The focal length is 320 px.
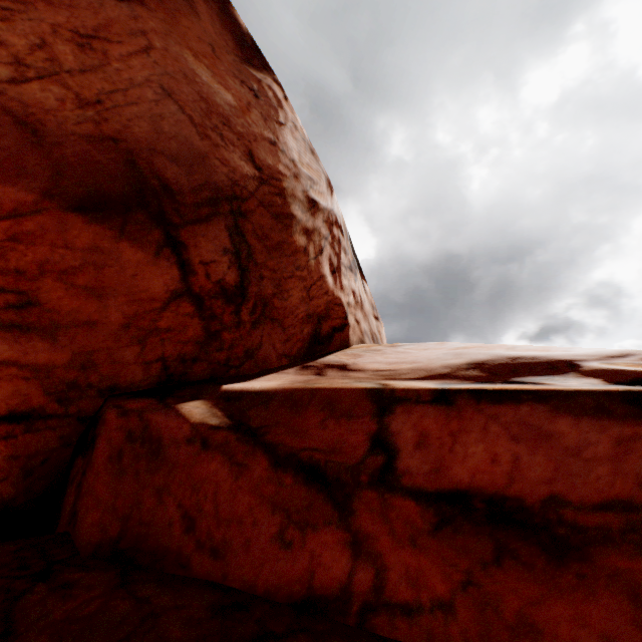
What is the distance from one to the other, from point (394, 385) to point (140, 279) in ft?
13.1

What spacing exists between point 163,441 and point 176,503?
0.74m

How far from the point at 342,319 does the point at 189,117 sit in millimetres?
4874

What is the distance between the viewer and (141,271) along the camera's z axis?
15.8 feet

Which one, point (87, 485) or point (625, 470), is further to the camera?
point (87, 485)

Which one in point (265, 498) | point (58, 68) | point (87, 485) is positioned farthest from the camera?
point (58, 68)

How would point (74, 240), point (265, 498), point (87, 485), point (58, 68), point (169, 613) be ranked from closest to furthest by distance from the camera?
point (169, 613)
point (265, 498)
point (87, 485)
point (74, 240)
point (58, 68)

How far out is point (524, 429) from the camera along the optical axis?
10.5ft

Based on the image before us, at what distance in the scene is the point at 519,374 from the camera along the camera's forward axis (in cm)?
418

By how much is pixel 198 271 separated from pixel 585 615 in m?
5.70

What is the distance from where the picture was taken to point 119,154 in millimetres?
4758

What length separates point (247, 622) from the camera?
255 centimetres

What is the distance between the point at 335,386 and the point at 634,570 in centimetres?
304

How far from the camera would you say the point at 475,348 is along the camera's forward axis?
6117 mm

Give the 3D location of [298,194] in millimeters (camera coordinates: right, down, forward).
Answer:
(-485, -2727, 6898)

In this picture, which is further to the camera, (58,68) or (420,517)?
(58,68)

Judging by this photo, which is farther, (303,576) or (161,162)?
(161,162)

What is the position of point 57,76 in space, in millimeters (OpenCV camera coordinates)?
(-3852, -3573, 4695)

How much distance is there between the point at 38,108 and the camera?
14.5 feet

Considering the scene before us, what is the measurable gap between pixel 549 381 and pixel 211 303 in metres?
4.99

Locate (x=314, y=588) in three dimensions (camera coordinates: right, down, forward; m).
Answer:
(-0.06, 2.32, 2.79)

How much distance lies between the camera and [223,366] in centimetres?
574

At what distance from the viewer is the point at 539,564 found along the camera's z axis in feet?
8.21
